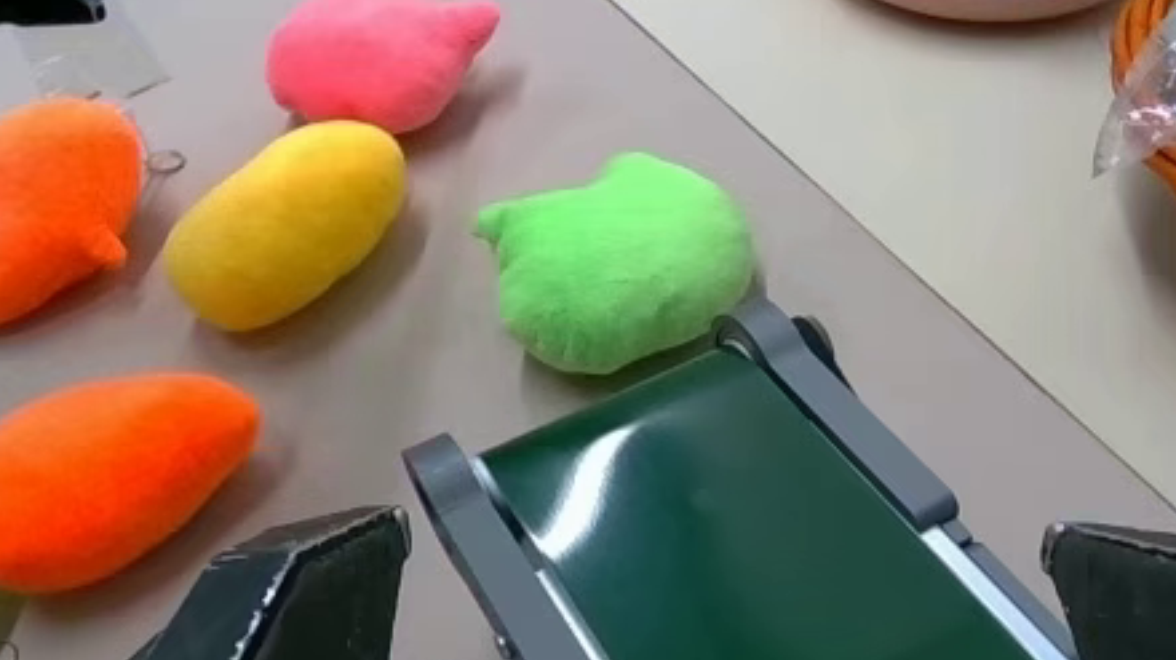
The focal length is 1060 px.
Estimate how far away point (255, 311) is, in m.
0.383
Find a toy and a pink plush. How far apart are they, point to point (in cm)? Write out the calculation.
Toy: pixel (17, 207), depth: about 40.6 cm
Pink plush: pixel (383, 49), depth: about 45.3 cm
Difference in the image plane: about 15.2 cm
Depth difference = 45.3 - 40.6 = 4.7 cm
Distance = sqrt(difference in the image plane^2 + depth difference^2) = sqrt(15.2^2 + 4.7^2) = 15.9 cm
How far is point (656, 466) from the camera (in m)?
0.279
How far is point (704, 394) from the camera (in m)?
0.296
